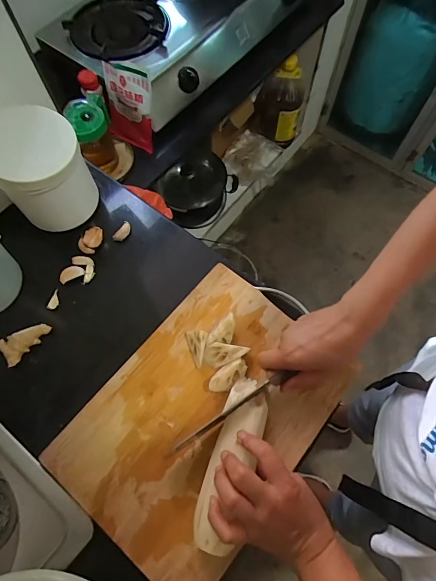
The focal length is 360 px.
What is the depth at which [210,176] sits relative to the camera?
1260 millimetres

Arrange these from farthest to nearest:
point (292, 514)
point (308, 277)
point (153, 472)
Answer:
1. point (308, 277)
2. point (153, 472)
3. point (292, 514)

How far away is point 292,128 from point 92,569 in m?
1.38

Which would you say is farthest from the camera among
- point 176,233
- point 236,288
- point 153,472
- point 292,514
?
point 176,233

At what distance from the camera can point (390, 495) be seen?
0.38 m

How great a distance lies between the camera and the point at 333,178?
1.57 meters

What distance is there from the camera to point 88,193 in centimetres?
57.1

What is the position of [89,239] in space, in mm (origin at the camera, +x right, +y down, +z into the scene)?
(-190, -76, 533)

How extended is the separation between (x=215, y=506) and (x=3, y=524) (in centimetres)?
46.5

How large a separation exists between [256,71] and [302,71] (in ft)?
1.33

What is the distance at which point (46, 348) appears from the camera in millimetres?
492

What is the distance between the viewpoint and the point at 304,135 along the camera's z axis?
1539mm

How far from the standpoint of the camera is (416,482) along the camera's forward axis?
1.133 ft

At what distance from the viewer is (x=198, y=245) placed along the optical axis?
1.858 ft

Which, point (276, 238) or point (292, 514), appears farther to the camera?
point (276, 238)

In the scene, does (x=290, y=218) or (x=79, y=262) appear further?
(x=290, y=218)

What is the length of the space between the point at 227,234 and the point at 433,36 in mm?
950

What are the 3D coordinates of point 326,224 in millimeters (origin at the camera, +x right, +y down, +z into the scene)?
(442, -270, 1468)

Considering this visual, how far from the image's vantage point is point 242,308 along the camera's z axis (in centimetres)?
49.3

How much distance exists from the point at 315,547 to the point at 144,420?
0.726ft

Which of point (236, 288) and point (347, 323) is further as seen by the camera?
point (236, 288)

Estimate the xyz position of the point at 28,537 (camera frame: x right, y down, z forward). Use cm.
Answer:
(-21.5, 28.2, 41.0)

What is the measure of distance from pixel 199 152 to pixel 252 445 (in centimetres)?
104.3
